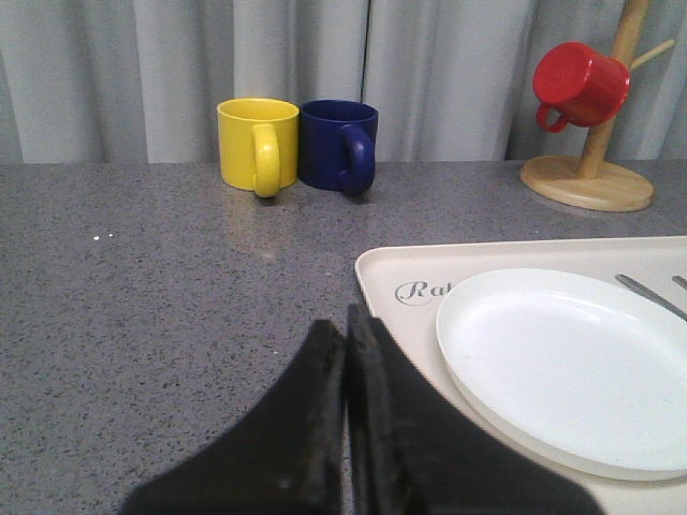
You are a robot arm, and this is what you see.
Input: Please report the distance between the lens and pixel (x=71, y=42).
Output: 22.6in
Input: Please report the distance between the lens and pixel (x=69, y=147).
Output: 24.4in
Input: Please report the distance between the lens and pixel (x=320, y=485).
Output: 2.4in
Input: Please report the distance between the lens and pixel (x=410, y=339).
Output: 14.6in
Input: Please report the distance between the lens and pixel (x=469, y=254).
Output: 18.7in
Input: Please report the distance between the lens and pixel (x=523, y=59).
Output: 25.6in
